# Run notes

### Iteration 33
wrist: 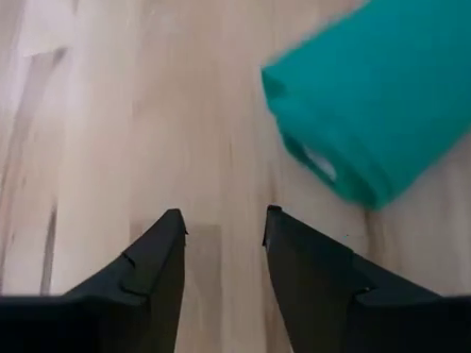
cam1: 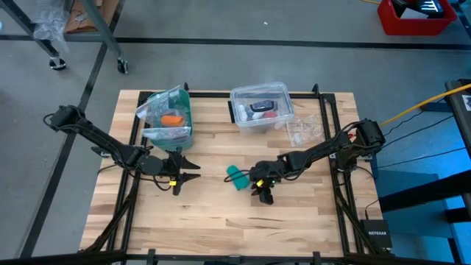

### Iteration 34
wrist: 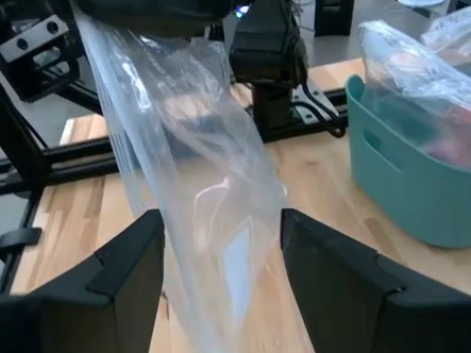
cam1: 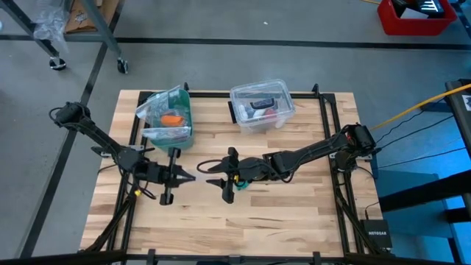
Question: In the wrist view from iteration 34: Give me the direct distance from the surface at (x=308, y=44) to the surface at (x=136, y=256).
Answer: 263.6 centimeters

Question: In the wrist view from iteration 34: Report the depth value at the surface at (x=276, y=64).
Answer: 39.0 centimeters


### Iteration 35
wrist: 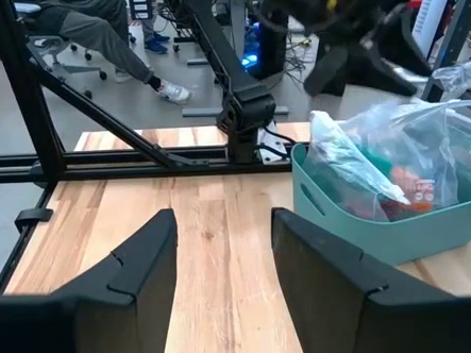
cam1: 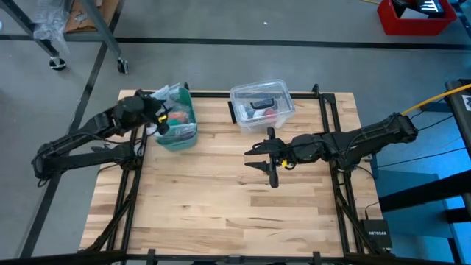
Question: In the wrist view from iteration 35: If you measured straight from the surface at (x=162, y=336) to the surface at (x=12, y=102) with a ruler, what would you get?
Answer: 307.6 centimeters

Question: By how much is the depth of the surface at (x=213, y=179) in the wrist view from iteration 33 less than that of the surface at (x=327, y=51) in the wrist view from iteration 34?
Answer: 221.4 centimeters

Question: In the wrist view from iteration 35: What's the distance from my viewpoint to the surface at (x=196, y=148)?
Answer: 69.9 centimeters

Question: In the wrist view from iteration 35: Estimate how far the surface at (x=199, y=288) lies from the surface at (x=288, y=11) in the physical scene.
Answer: 37.2 centimeters

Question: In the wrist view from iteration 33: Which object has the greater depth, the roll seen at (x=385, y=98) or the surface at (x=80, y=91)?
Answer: The surface at (x=80, y=91)

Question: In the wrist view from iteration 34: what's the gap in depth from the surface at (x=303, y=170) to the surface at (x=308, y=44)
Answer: 201.4 centimeters

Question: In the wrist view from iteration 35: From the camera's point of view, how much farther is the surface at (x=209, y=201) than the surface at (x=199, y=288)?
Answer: 14.1 centimeters

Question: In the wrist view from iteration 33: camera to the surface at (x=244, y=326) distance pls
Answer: 12.9 centimeters

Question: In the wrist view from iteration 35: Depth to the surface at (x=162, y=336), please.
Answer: 8.4 centimeters

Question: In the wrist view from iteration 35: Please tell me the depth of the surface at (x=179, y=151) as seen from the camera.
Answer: 68.5 centimeters

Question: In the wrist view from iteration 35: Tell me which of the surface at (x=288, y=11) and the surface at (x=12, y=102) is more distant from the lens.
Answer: The surface at (x=12, y=102)

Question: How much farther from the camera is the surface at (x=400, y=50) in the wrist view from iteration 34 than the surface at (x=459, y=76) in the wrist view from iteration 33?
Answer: 24.2 centimeters

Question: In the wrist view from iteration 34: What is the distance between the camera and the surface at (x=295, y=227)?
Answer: 9.6 centimeters

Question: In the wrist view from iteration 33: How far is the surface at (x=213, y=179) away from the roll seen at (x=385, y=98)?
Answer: 7.4 centimeters

